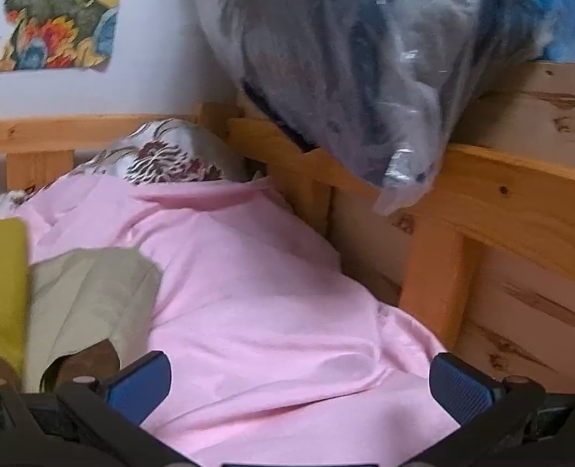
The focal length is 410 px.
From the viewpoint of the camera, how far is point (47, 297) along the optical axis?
0.850 ft

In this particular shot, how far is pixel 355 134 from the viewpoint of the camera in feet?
0.712

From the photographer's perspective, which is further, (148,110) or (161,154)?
(148,110)

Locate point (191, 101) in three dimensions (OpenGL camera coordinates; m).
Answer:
(-0.178, 0.245, -0.713)

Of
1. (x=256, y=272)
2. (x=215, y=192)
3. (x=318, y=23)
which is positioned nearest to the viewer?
(x=318, y=23)

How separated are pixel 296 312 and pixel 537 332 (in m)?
0.168

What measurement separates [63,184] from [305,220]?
327 millimetres

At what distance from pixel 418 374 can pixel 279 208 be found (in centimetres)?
24.2

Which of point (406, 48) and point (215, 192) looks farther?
point (215, 192)

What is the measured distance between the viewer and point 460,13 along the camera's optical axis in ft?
0.571

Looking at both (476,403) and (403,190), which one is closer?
(476,403)

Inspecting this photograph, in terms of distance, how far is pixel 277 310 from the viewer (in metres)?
0.287

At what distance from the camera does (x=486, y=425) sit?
6.5 cm

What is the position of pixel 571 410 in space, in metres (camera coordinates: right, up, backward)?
(0.064, -0.039, -0.069)

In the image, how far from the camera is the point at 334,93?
21.8 cm

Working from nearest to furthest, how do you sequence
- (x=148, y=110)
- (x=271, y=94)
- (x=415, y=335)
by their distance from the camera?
1. (x=415, y=335)
2. (x=271, y=94)
3. (x=148, y=110)

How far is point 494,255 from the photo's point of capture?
0.249 m

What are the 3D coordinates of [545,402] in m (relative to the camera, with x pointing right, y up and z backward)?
(0.058, -0.037, -0.072)

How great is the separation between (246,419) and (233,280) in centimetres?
16.3

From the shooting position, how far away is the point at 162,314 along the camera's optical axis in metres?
0.308

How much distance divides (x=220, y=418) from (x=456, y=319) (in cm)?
18.0

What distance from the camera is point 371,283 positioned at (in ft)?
1.194

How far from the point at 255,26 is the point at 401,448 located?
29.2 cm
